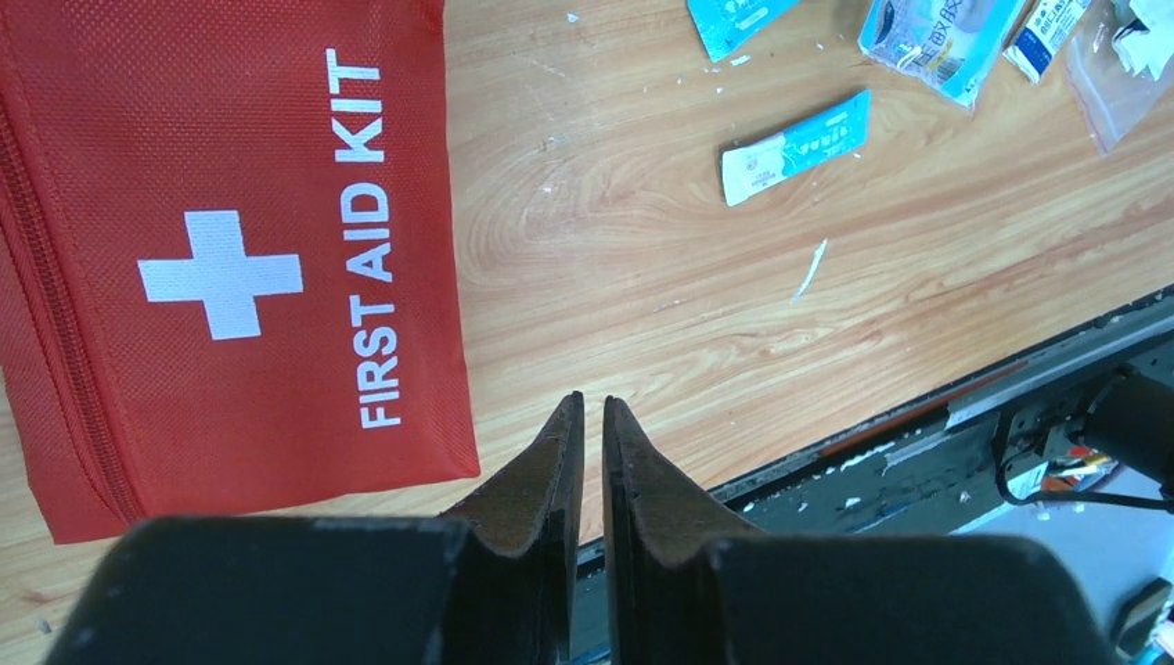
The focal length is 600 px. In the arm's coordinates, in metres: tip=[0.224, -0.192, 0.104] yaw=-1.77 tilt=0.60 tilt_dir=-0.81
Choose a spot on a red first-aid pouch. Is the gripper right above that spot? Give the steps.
Red first-aid pouch: at (234, 359)
Going straight down, the gripper lands at: (500, 288)
Error right in the picture ~ -0.085 m
Error up in the picture ~ 0.001 m
Picture right, in the arm's axes = (cos(yaw), sin(yaw)) = (cos(-1.77), sin(-1.77)) = (-0.198, -0.980)
Picture up, in the arm's axes = (-sin(yaw), cos(yaw)) = (0.980, -0.198)
Move = error right * picture right + error up * picture up = -0.085 * (-0.198, -0.980) + 0.001 * (0.980, -0.198) = (0.018, 0.083) m
Target = tip + move = (0.224, -0.192) + (0.018, 0.083) = (0.242, -0.109) m
Length of the move = sqrt(0.018**2 + 0.083**2) = 0.085 m
Lined up (within 0.02 m)? 0.085 >= 0.02, so no
